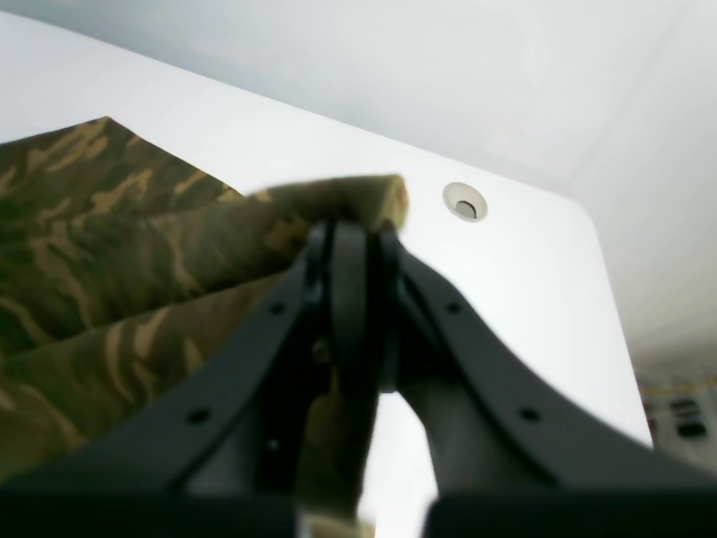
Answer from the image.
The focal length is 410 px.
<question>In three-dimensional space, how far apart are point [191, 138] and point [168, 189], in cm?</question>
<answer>Roughly 8.9 centimetres.</answer>
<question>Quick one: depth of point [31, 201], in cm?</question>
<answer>I'd estimate 34.1 centimetres.</answer>
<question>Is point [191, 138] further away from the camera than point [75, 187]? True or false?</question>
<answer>True</answer>
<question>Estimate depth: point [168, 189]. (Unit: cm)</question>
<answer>Its depth is about 38.3 centimetres.</answer>
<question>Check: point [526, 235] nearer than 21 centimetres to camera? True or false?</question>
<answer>False</answer>
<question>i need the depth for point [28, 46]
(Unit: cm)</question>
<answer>44.7 centimetres.</answer>
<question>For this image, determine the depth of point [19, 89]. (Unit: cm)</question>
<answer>41.5 centimetres, roughly.</answer>
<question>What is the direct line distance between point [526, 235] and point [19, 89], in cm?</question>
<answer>Best guess: 58.3 centimetres.</answer>
